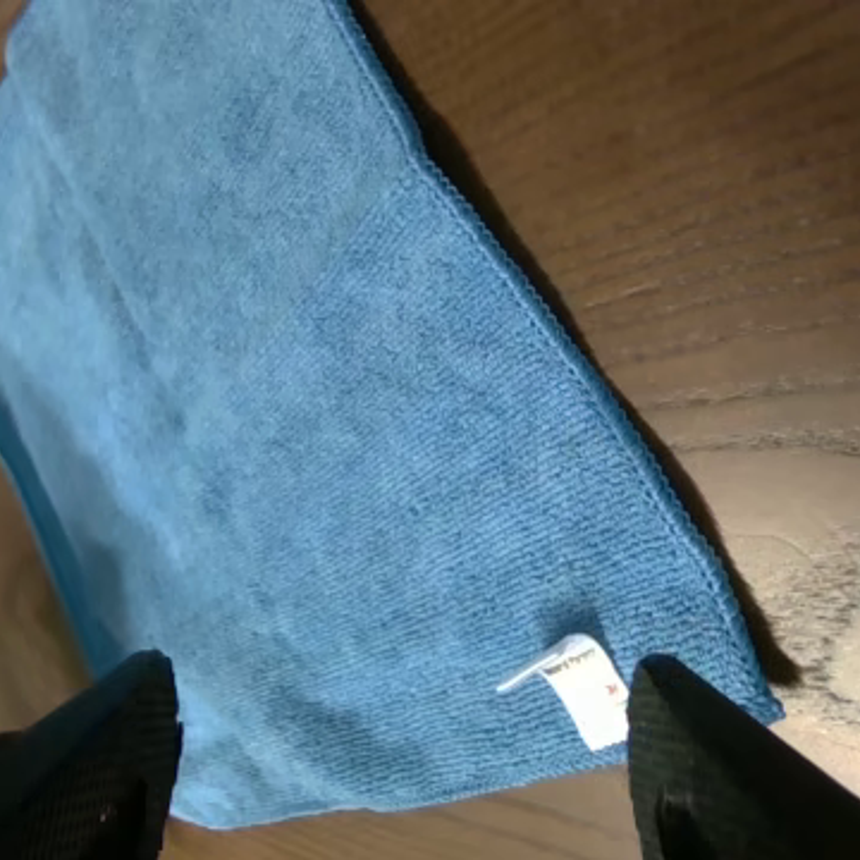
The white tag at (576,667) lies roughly 99 millimeters from the fingertips.
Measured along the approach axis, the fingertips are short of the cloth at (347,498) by 124 millimeters.
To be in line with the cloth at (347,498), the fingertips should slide 15 millimeters to the left.
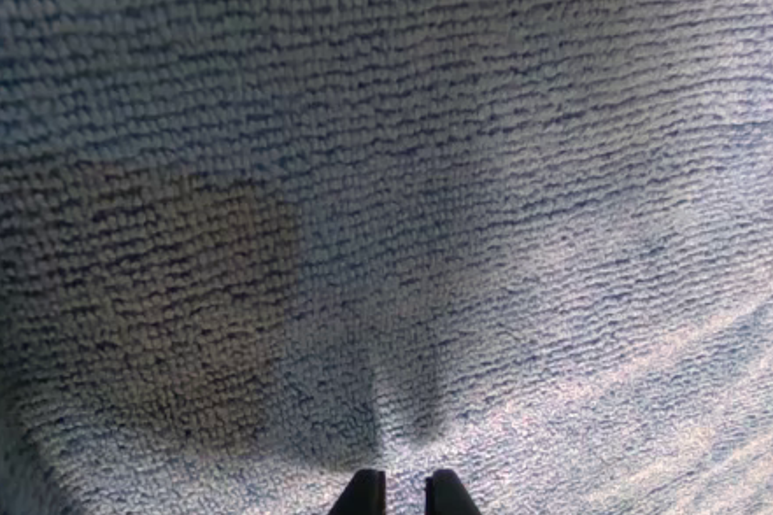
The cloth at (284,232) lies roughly 49 millimeters from the fingertips.
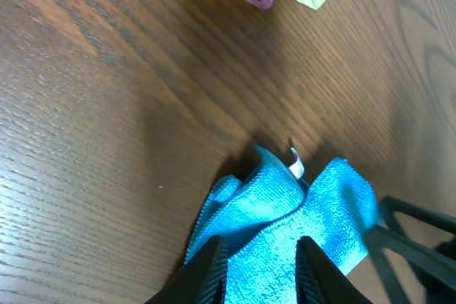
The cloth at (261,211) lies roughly 107 millimeters from the fingertips.
